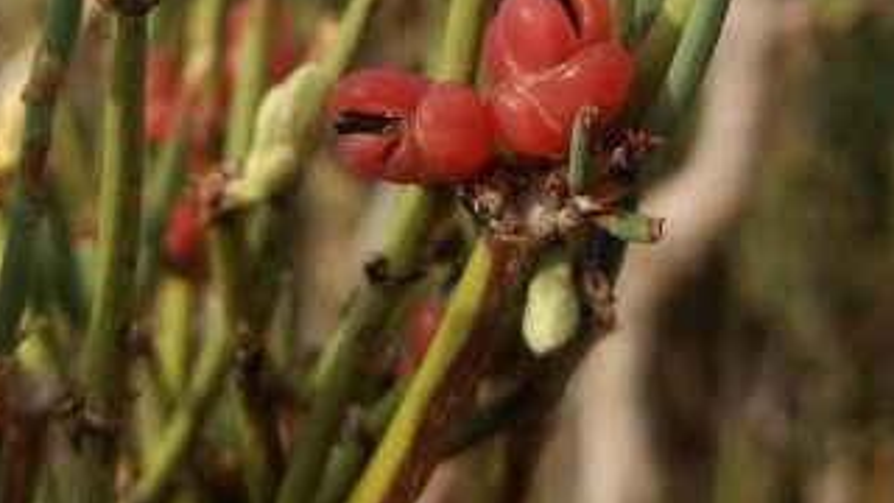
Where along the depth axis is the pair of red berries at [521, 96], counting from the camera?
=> 0.124 m
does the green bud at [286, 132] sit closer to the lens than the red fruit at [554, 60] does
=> No
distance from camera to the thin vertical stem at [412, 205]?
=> 0.136 m
